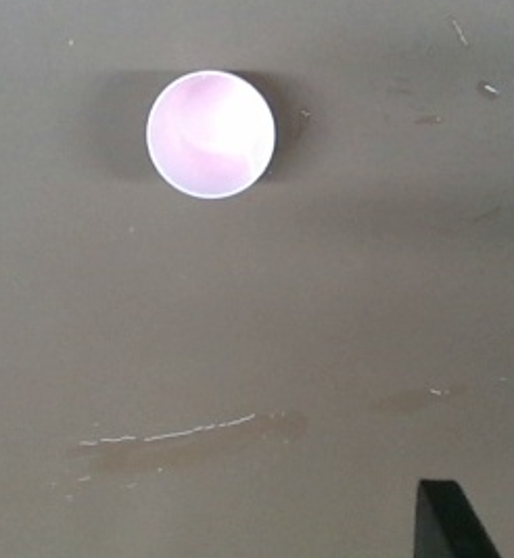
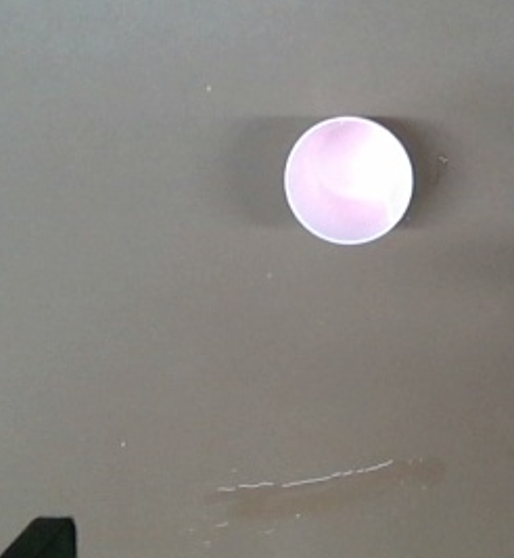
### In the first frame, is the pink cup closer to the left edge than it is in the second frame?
yes

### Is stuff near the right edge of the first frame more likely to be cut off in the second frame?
yes

